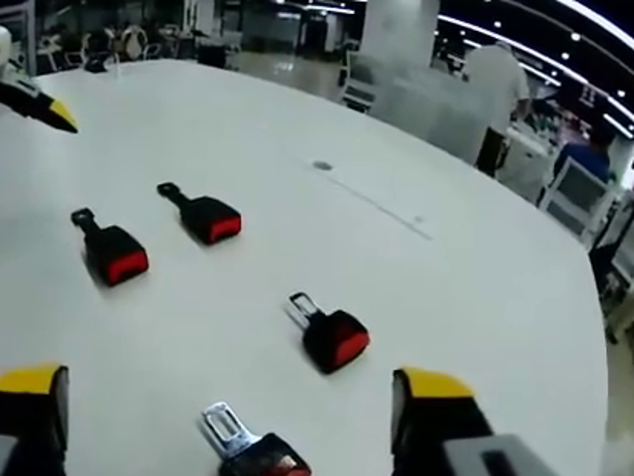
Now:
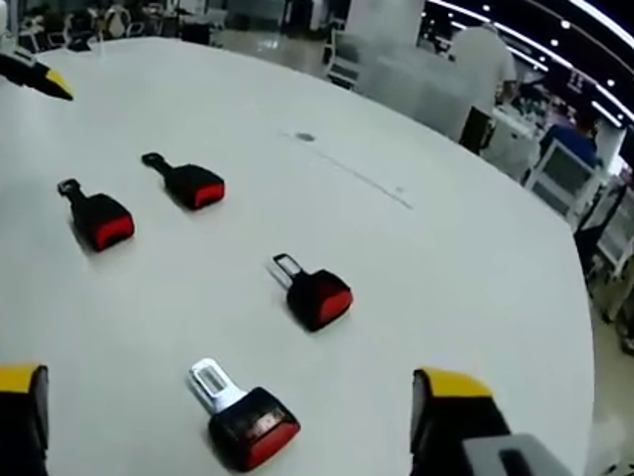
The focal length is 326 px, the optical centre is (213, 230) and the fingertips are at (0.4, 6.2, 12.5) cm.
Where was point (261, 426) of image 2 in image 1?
[272, 471]
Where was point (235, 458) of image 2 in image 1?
out of view
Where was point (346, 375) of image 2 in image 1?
[360, 418]
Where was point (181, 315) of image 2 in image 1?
[196, 356]
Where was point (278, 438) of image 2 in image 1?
out of view
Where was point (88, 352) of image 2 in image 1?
[100, 389]
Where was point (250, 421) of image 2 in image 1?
[262, 466]
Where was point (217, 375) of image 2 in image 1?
[230, 419]
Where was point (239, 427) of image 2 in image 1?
[250, 472]
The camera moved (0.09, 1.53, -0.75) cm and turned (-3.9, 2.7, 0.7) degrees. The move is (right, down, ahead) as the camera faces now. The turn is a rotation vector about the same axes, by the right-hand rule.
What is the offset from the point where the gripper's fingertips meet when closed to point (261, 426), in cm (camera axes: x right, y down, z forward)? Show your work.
Match in image 1: (272, 471)
Lens distortion: too large to triangulate
Depth ≈ 17.6 cm
Right of the camera ≈ 3.0 cm
Down from the camera ≈ 12.3 cm
Offset = (right, down, depth) − fingertips = (3.0, 12.3, 17.6) − (0.4, 6.2, 12.5) = (2.6, 6.1, 5.1) cm
Would closing now pinch that exact spot? no
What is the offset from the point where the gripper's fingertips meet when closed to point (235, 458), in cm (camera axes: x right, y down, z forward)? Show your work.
Match in image 1: out of view, so can't triangulate
Depth ≈ 17.2 cm
Right of the camera ≈ 1.4 cm
Down from the camera ≈ 14.7 cm
Offset = (right, down, depth) − fingertips = (1.4, 14.7, 17.2) − (0.4, 6.2, 12.5) = (1.0, 8.5, 4.7) cm
Would closing now pinch that exact spot? no
